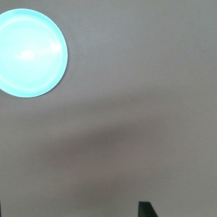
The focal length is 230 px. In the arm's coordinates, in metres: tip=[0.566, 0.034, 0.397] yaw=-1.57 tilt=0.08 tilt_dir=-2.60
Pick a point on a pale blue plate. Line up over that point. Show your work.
Pale blue plate: pixel (24, 52)
Where the gripper would land: (73, 116)
Error right in the image ≈ -0.106 m
Error up in the image ≈ 0.147 m
Image right, in the arm's axes = (cos(yaw), sin(yaw)) = (cos(-1.57), sin(-1.57)) = (0.001, -1.000)
Image up, in the arm's axes = (-sin(yaw), cos(yaw)) = (1.000, 0.001)
Move = error right × image right + error up × image up = -0.106 × (0.001, -1.000) + 0.147 × (1.000, 0.001) = (0.147, 0.106) m
New position = tip + move = (0.566, 0.034) + (0.147, 0.106) = (0.713, 0.140) m
Distance to move = √(0.147² + 0.106²) = 0.181 m
Lined up before moving (within 0.02 m)? 0.181 ≥ 0.02, so no
